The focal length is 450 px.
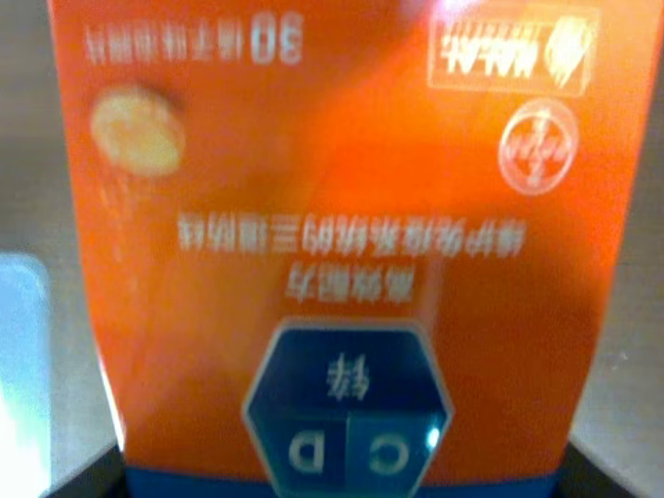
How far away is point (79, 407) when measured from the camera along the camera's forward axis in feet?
0.975

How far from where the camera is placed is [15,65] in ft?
0.960

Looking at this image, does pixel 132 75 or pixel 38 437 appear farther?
pixel 38 437

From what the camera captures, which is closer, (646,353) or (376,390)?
(376,390)

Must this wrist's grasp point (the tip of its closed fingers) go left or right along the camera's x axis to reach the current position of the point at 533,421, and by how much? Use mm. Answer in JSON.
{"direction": "right", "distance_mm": 30}

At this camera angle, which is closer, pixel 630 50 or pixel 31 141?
pixel 630 50

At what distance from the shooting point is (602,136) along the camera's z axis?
5.3cm

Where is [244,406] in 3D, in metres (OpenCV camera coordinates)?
(-0.011, 0.021, 0.058)

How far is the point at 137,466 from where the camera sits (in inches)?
2.39

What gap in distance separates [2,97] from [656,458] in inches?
18.27

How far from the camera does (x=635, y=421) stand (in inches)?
10.10

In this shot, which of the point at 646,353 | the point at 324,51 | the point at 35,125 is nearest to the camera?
the point at 324,51

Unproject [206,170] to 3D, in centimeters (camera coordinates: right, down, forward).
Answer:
(-1.5, -0.9, 5.3)

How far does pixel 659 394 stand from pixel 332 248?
0.931ft

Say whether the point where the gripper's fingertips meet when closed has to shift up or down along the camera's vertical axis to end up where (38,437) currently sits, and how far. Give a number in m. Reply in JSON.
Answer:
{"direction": "down", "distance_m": 0.096}

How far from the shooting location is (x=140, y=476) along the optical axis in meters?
0.060

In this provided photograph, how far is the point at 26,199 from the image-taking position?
11.64 inches

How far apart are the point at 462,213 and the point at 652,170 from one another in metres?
0.257

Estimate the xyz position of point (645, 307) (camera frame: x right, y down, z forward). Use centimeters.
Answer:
(17.5, 3.3, 25.3)

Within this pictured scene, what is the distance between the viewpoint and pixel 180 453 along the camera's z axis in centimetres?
6.1

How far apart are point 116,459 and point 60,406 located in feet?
0.960

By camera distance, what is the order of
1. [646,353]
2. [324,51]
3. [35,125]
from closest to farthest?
[324,51]
[646,353]
[35,125]

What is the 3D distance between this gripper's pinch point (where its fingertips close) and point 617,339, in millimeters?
230

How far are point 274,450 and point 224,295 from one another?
0.022 m

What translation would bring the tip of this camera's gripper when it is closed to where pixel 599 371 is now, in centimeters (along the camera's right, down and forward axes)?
(15.5, 3.5, 16.3)

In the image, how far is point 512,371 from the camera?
0.059 m

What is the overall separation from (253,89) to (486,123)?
0.027 meters
